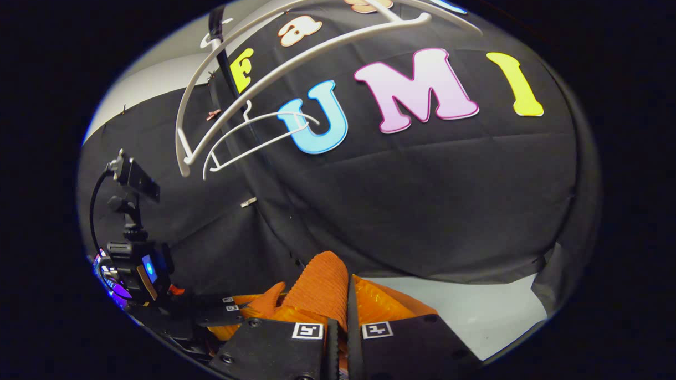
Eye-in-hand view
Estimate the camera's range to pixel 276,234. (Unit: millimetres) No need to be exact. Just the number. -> 1098
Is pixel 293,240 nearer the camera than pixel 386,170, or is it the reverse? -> pixel 386,170
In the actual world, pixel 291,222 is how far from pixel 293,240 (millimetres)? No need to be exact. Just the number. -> 154
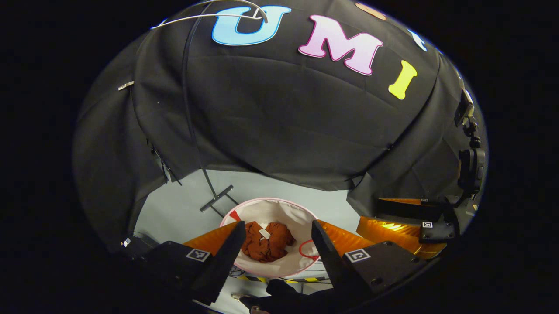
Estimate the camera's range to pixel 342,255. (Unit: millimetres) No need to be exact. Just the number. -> 70
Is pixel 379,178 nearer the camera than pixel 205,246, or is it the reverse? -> pixel 205,246
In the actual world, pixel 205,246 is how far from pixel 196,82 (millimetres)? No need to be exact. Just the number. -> 683
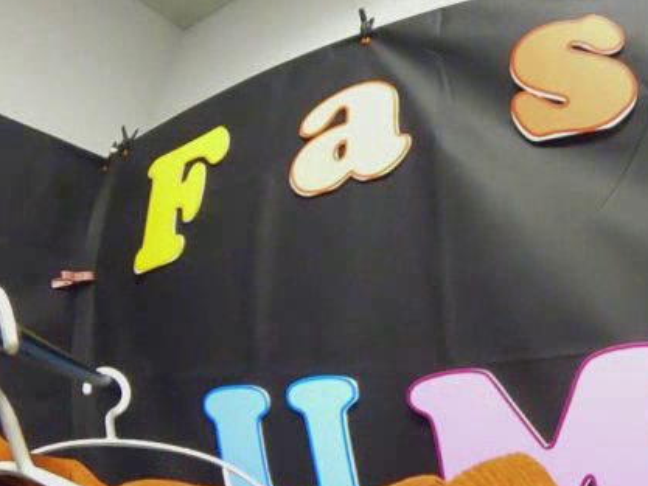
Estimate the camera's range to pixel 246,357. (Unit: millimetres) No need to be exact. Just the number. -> 815
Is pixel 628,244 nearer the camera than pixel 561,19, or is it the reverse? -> pixel 628,244
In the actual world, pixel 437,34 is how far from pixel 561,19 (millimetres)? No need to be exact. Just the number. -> 234
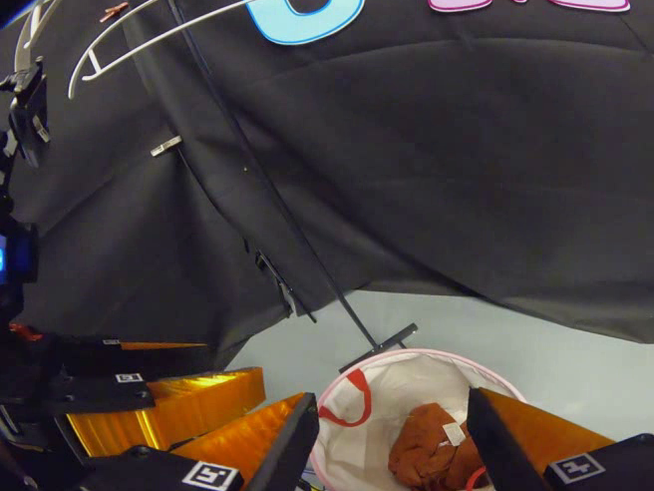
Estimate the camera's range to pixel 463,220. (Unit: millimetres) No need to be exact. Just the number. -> 696
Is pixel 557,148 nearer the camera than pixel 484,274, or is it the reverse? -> pixel 557,148
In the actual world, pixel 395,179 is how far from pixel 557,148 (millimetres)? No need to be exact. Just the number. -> 375
